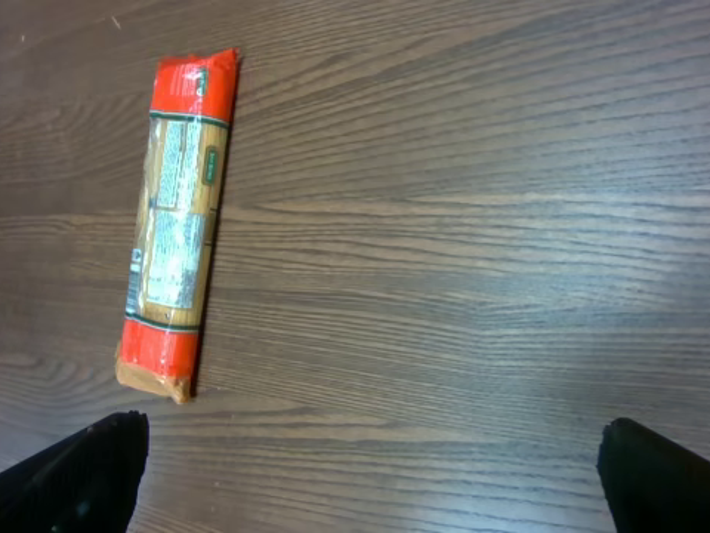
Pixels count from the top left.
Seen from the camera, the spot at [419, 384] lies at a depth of 0.343 m.
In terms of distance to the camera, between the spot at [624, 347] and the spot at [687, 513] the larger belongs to the spot at [624, 347].
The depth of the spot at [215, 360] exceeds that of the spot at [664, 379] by 0.160 m.
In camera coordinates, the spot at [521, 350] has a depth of 0.312 m.
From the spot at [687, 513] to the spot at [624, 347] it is 0.244 m.
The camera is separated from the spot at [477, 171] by 0.331 m.
